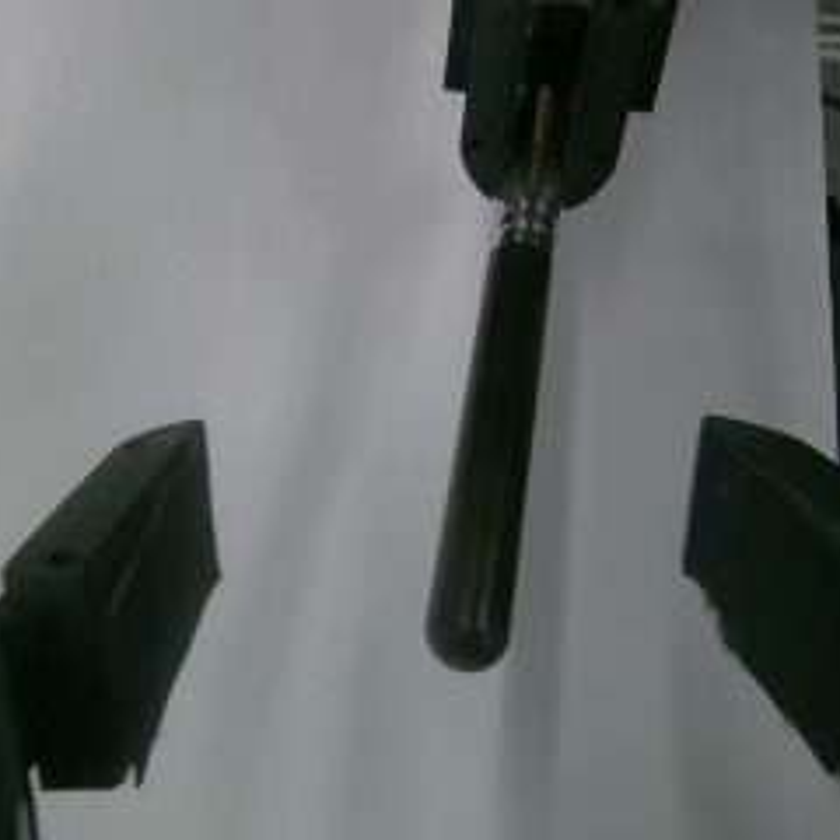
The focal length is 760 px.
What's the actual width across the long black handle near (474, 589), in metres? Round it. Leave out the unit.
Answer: 0.01
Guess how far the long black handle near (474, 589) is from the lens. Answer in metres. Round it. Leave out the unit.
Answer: 0.10
